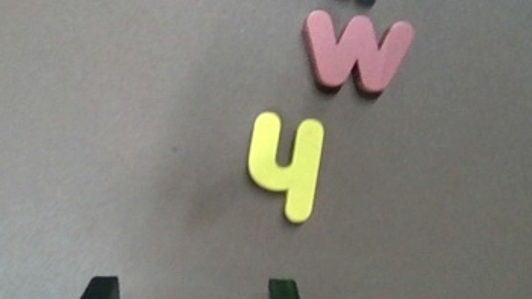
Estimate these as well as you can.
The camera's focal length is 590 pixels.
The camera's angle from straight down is 5 deg.
